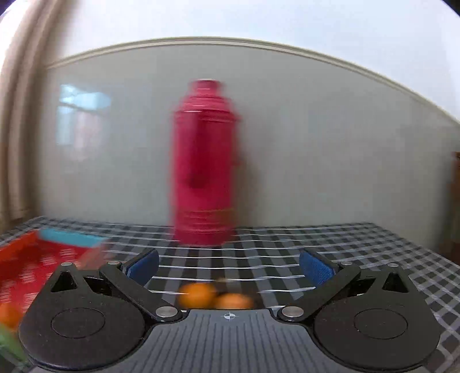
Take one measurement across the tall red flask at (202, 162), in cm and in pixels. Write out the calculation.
Physical span: about 12.2 cm
Edge pixels: (173, 161), (232, 163)
Apparent span = sqrt((232 - 173)^2 + (163 - 161)^2) = 59 px
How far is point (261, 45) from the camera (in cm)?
50.3
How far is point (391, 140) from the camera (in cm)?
59.1
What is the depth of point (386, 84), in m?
0.552
